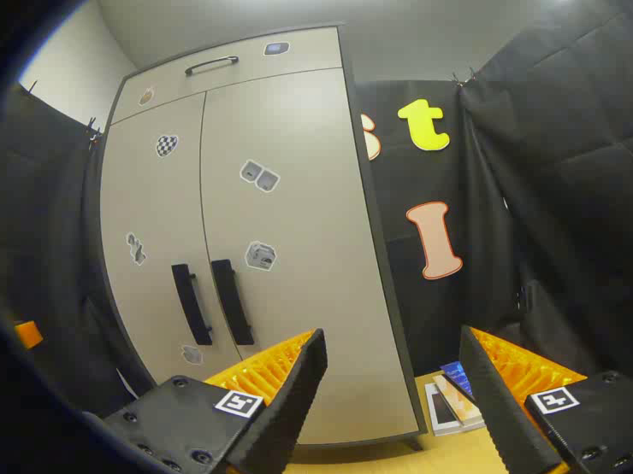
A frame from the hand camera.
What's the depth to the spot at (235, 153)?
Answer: 40.0 centimeters
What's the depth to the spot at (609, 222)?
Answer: 37.4 centimeters
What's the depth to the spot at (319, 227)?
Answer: 38.5 centimeters
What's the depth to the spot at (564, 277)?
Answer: 54.8 centimeters
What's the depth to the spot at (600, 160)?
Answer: 36.4 centimeters
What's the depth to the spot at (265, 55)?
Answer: 40.8 centimeters
